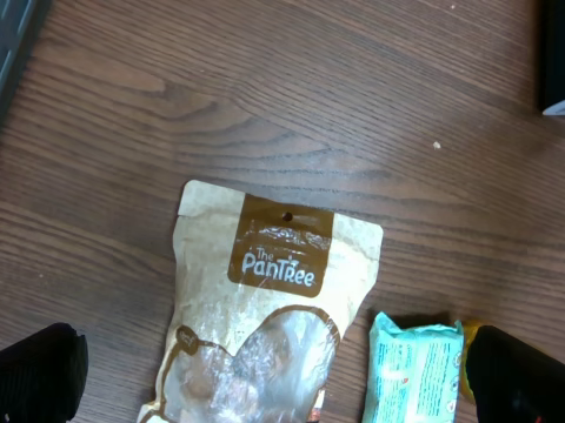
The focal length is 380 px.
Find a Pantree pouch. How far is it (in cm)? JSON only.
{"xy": [278, 260], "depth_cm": 27.0}
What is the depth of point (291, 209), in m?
0.286
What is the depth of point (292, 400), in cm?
28.6
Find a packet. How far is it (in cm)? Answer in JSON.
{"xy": [417, 354], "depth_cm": 28.9}
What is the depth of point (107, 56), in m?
0.274
